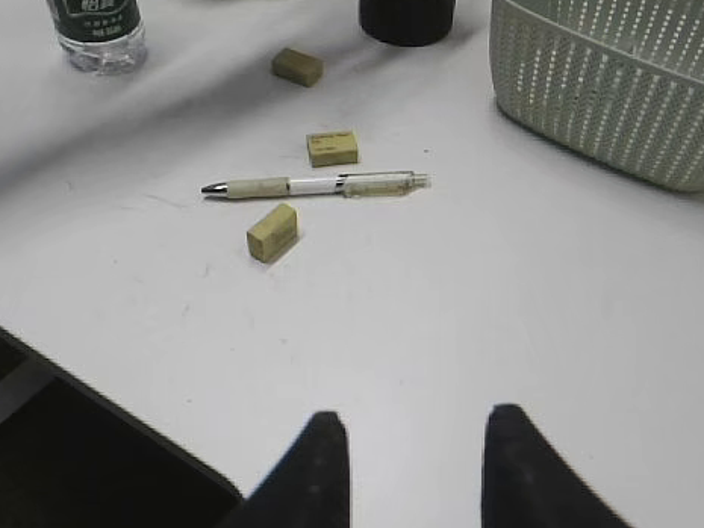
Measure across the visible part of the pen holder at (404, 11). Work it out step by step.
Physical size ~ 7.5 cm
Edge pixels: (359, 12), (453, 12)
Size in pixels = 453 - 359 = 94 px
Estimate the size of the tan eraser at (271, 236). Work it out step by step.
Physical size ~ 3.4 cm
Edge pixels: (252, 253), (296, 216)
Size in pixels = sqrt((296 - 252)**2 + (253 - 216)**2) = 57 px
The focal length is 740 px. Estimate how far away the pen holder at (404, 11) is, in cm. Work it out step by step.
Distance = focal length * physical size / size in pixels = 740 * 7.5 / 94 = 59.0 cm
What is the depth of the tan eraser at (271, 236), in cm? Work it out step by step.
Distance = focal length * physical size / size in pixels = 740 * 3.4 / 57 = 44.1 cm
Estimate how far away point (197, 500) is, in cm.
108.1
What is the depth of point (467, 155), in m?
0.52
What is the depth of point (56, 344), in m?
0.40
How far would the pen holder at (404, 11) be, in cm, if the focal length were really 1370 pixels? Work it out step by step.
Distance = focal length * physical size / size in pixels = 1370 * 7.5 / 94 = 109.3 cm
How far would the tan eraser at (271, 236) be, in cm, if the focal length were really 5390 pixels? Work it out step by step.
Distance = focal length * physical size / size in pixels = 5390 * 3.4 / 57 = 321.5 cm
